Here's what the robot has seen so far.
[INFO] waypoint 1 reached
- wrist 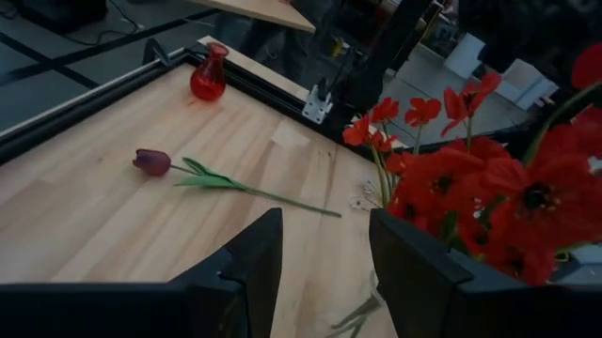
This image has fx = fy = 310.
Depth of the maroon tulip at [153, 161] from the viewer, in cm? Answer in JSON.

{"answer_cm": 41.7}

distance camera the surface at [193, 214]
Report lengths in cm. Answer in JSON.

{"answer_cm": 41.4}

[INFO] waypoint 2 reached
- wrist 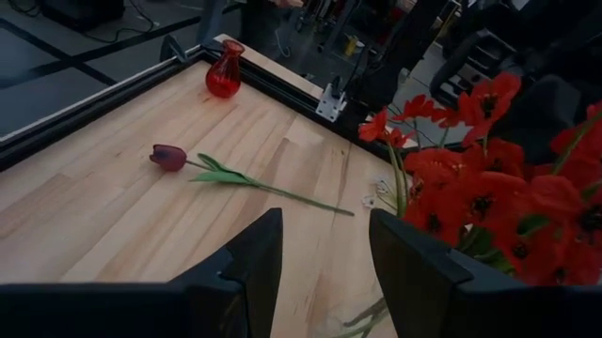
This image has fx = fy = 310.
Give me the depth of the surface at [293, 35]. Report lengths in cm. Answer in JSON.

{"answer_cm": 350.9}

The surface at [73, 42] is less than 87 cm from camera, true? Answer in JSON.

{"answer": false}

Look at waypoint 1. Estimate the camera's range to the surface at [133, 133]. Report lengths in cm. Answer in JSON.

{"answer_cm": 46.9}

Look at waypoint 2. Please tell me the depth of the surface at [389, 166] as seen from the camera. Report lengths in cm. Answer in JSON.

{"answer_cm": 71.7}

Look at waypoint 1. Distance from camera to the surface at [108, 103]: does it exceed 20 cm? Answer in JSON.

{"answer": true}

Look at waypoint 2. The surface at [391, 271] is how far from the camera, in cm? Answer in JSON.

{"answer_cm": 8.8}

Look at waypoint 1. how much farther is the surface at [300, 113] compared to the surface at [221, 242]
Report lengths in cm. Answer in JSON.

{"answer_cm": 31.0}

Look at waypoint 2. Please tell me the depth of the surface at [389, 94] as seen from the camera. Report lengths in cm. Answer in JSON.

{"answer_cm": 62.4}

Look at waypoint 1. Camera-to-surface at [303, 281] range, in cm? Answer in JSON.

{"answer_cm": 41.4}

